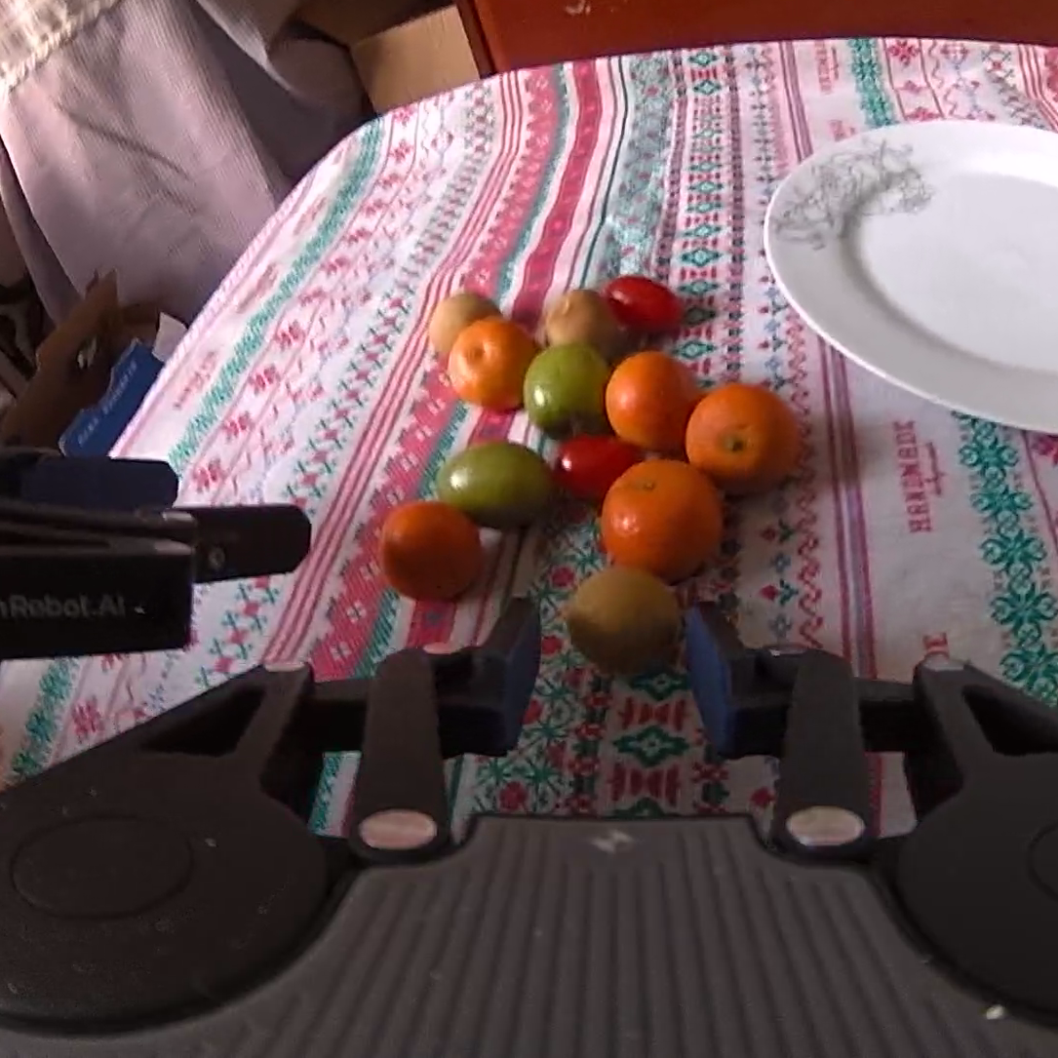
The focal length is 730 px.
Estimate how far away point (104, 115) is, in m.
0.437
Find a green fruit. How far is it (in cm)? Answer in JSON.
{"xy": [498, 483], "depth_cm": 20.6}
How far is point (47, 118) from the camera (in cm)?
42.0
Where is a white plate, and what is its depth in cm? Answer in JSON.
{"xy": [1018, 276], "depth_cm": 23.9}
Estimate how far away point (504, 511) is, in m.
0.206
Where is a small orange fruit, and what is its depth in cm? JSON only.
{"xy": [660, 523], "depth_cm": 18.3}
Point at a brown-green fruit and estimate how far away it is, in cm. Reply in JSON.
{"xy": [622, 615], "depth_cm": 16.3}
